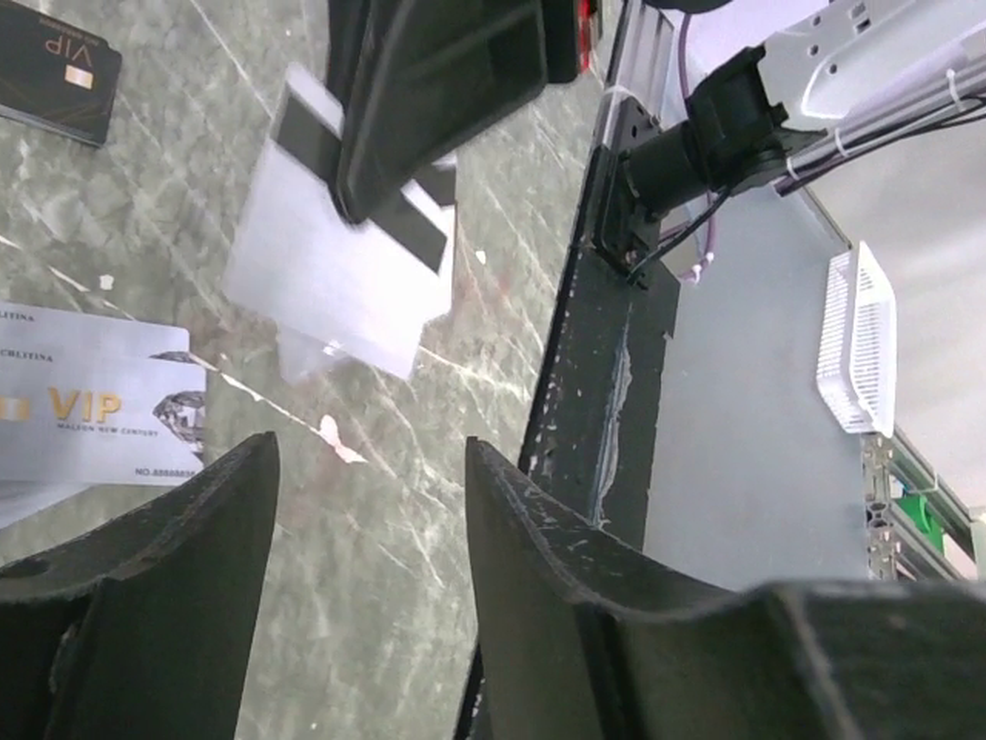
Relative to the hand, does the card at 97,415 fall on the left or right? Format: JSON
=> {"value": "left"}
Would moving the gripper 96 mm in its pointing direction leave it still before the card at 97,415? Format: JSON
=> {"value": false}
